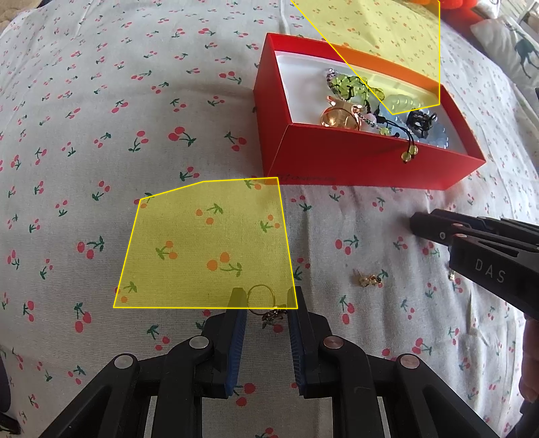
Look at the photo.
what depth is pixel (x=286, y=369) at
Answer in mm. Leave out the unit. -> 117
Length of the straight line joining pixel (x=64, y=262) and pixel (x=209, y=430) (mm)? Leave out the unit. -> 127
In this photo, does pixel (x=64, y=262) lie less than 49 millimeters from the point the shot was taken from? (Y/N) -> N
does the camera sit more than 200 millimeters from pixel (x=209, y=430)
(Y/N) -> N
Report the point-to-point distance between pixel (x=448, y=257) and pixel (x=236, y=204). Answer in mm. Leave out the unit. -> 176
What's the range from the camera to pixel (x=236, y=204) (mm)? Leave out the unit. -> 144
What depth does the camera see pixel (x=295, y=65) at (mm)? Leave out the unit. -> 149
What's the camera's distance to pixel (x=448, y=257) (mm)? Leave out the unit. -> 168
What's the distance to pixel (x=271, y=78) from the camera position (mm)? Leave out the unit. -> 132
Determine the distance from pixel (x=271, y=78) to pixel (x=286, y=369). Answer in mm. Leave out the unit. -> 168
